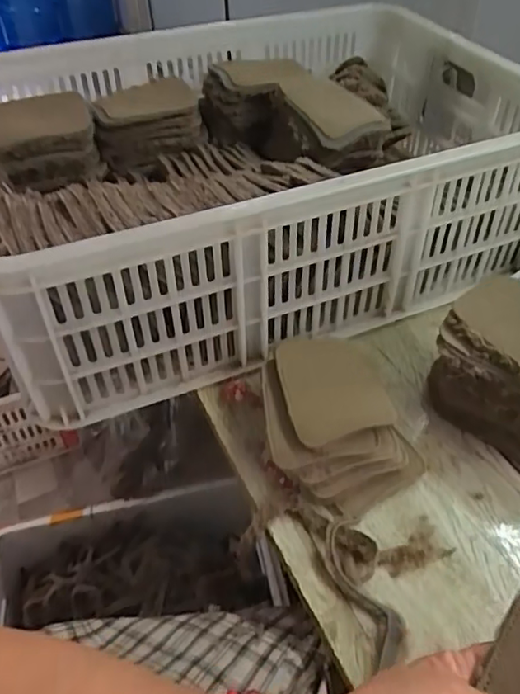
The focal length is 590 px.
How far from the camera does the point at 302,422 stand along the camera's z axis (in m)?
0.49

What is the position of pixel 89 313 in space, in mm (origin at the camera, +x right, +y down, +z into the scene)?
(-136, -28, 473)

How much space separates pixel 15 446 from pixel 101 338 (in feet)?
2.52

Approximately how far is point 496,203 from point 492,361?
0.669 feet

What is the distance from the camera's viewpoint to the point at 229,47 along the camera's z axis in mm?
803

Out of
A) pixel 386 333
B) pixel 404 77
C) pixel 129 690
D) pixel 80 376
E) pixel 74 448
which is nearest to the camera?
pixel 129 690

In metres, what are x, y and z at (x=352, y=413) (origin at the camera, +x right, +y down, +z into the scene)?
(0.076, 0.054, 0.490)

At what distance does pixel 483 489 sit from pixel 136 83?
651mm

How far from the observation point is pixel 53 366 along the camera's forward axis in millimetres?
495

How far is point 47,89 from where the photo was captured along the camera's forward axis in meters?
0.73

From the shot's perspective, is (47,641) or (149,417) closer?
(47,641)

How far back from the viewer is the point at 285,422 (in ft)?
1.64

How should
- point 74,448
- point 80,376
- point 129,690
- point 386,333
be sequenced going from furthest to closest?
point 74,448, point 386,333, point 80,376, point 129,690

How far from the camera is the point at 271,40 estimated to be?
0.79m

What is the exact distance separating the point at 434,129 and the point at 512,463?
0.52 m

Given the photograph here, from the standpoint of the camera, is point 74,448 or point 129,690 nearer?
point 129,690

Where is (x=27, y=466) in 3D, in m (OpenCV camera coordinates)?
(-0.462, 0.235, 1.210)

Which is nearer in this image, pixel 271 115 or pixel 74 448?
pixel 271 115

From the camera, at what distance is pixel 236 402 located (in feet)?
1.89

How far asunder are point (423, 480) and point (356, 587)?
0.364ft

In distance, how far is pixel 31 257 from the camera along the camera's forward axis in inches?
16.22

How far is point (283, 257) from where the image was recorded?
20.38 inches

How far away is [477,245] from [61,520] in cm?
69.9
